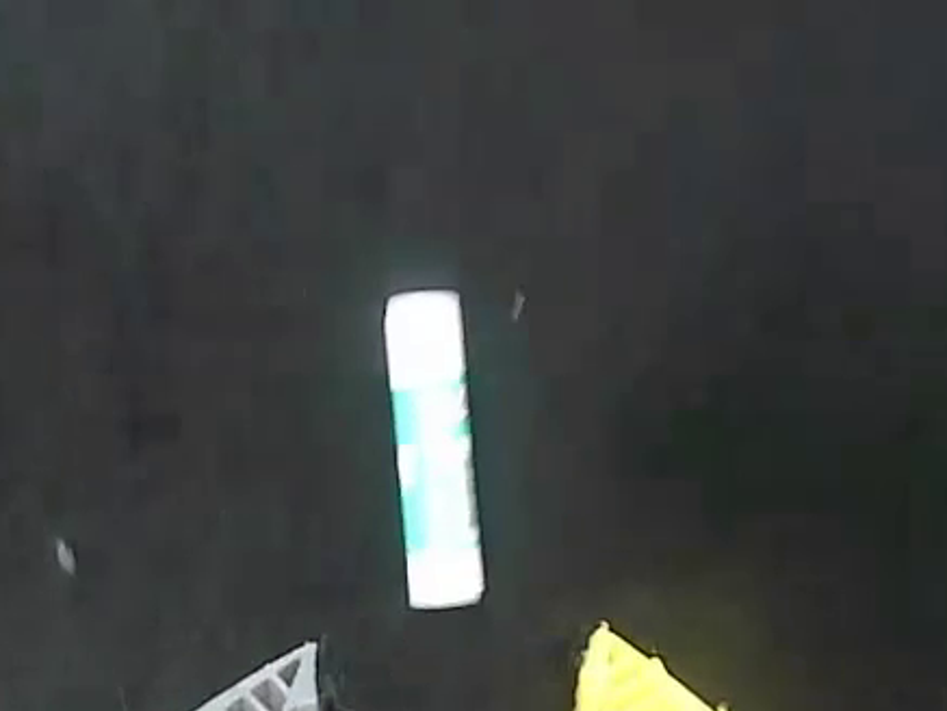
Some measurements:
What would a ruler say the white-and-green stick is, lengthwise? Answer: Approx. 86 millimetres.
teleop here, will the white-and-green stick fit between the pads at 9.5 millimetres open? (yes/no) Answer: No.
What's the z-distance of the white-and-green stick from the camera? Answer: Approx. 263 millimetres.
